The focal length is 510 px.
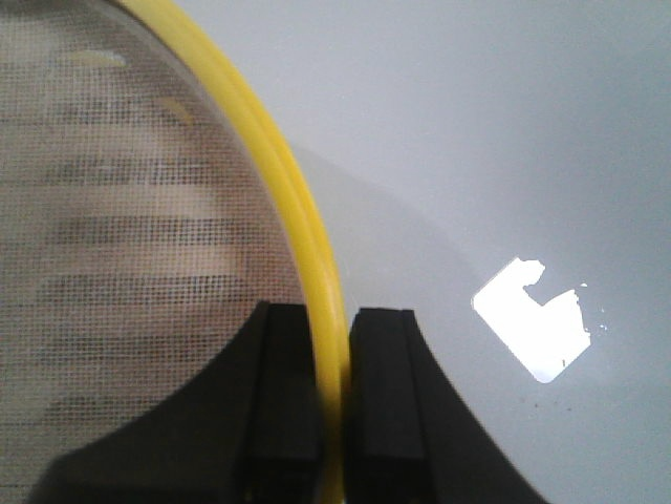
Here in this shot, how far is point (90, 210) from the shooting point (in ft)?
0.50

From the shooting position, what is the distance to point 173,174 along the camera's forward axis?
0.499 feet

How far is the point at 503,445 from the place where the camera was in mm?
234

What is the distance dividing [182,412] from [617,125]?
247 mm

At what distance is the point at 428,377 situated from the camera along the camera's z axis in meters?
0.09

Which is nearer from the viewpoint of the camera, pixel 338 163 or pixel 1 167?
pixel 1 167

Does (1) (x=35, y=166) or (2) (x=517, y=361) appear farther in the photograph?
(2) (x=517, y=361)

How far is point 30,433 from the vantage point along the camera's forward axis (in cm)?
14.5

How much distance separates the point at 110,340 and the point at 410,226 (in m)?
0.14

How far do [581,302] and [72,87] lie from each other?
225mm

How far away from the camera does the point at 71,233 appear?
0.500 ft

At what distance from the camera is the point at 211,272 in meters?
0.15

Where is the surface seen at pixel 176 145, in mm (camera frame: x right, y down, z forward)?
(-47, -25, 152)

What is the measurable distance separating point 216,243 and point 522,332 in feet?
0.52

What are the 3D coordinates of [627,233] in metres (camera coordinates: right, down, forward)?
(0.138, 0.002, 0.245)

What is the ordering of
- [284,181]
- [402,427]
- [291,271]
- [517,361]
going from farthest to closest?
[517,361] → [291,271] → [284,181] → [402,427]

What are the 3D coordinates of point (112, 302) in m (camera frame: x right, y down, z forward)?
(-0.064, 0.021, 0.149)

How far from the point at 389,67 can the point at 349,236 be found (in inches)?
3.31

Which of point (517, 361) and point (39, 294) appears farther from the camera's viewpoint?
point (517, 361)

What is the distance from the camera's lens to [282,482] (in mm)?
73

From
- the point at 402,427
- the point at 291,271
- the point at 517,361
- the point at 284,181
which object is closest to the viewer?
the point at 402,427

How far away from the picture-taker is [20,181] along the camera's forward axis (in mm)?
154
